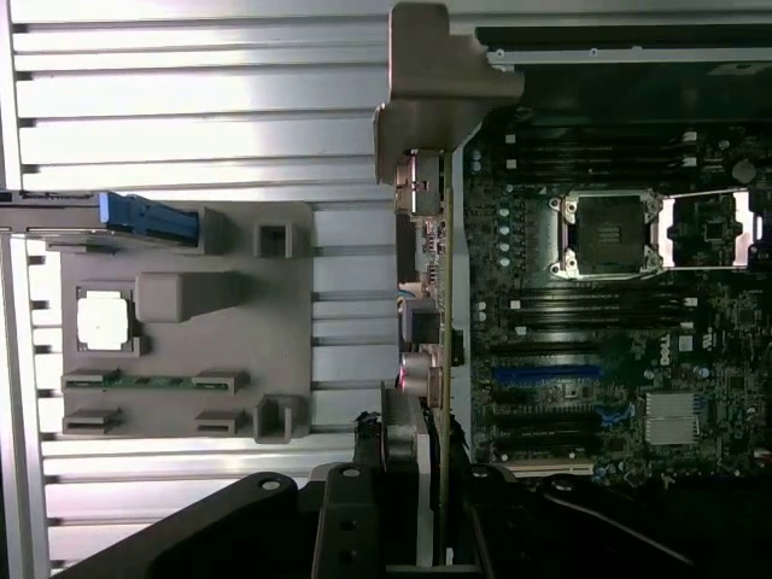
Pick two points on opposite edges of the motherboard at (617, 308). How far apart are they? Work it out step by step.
True size ≈ 30.8 cm
Edges: (617, 126), (617, 484)
Apparent size = 484 - 126 = 358 px
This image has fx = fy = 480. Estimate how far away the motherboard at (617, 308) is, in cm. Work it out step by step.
Distance = focal length * true size / apparent size = 480 * 30.8 / 358 = 41.3 cm
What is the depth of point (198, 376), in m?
0.399
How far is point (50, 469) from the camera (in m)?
0.428
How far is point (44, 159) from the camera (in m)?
0.415
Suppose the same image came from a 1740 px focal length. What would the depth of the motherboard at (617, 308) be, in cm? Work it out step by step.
Distance = focal length * true size / apparent size = 1740 * 30.8 / 358 = 149.7 cm
